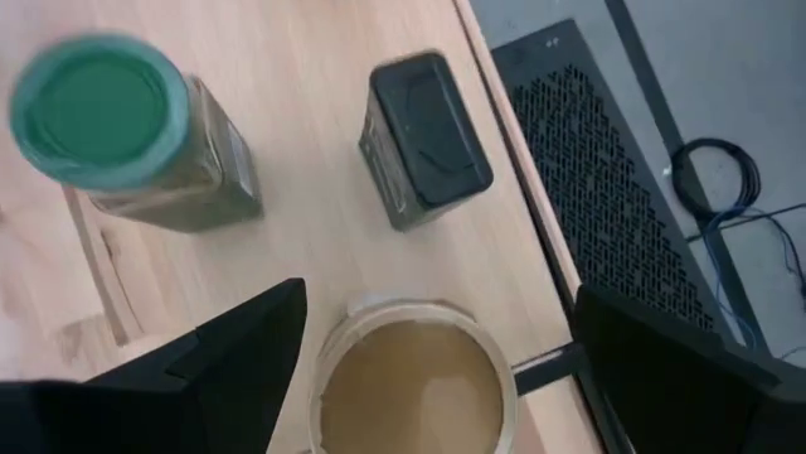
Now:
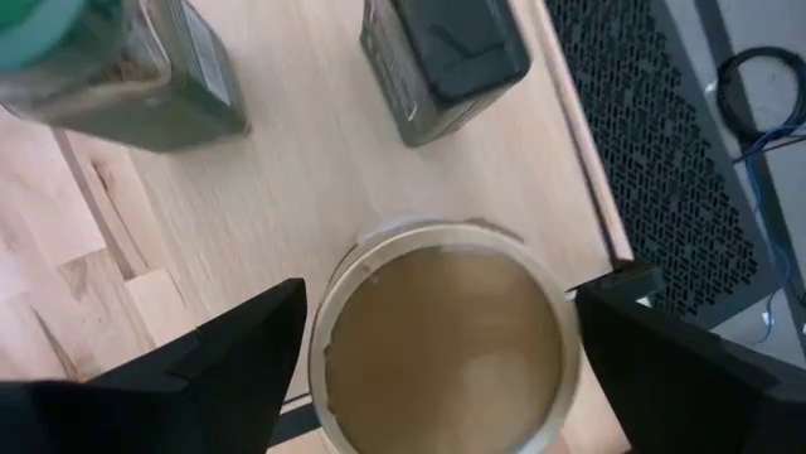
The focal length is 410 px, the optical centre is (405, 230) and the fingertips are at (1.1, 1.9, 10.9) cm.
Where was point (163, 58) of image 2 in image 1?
[217, 169]
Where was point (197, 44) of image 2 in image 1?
[236, 155]
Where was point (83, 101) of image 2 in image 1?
[153, 201]
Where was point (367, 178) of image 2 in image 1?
[360, 257]
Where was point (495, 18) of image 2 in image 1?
[466, 146]
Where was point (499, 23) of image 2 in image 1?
[469, 149]
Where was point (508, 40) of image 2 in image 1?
[476, 163]
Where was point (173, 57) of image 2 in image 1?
[224, 168]
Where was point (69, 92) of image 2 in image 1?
[147, 195]
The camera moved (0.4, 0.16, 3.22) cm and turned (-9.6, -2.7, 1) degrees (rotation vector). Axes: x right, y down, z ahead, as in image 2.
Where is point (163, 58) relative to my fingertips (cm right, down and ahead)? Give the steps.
Same point in image 1: (217, 169)
Lens distortion: small
With the camera's turn undone = (217, 169) rotated by (9.6, 2.7, -1) degrees = (231, 102)
Shift in x = 231 - 163 = 68 px
Pixels from centre = 231 - 405 = -174 px
Depth = (focal length × move right - pixels from centre × move ahead) / shift = (410 × 0.4 - (-174) × 3.22) / 68 = (164 - (-560.28)) / 68 = 724.28 / 68 = 10.7 cm
Right of the camera ≈ -6.5 cm
Down from the camera ≈ -4.5 cm
Offset = (right, down, depth) - fingertips = (-6.5, -4.5, 10.7) - (1.1, 1.9, 10.9) = (-7.6, -6.4, -0.2) cm
If I closed now, would that point be between the fingertips? no
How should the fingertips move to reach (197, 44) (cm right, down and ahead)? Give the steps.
Same point in image 1: (236, 155)
Lens distortion: small
With the camera's turn undone = (236, 155) rotated by (9.6, 2.7, -1) degrees = (249, 86)
Shift in x = 249 - 197 = 52 px
Pixels from centre = 249 - 405 = -156 px
Depth = (focal length × move right - pixels from centre × move ahead) / shift = (410 × 0.4 - (-156) × 3.22) / 52 = (164 - (-502.32)) / 52 = 666.32 / 52 = 12.8 cm
Right of the camera = (x - centre x) × depth / focal length = (197 - 405) × 12.8 / 410 = -6.5 cm
Down from the camera = (y - centre y) × depth / focal length = (44 - 230) × 12.8 / 410 = -5.8 cm
Offset = (right, down, depth) - fingertips = (-6.5, -5.8, 12.8) - (1.1, 1.9, 10.9) = (-7.6, -7.7, 1.9) cm
If I closed now, would that point be between the fingertips? no
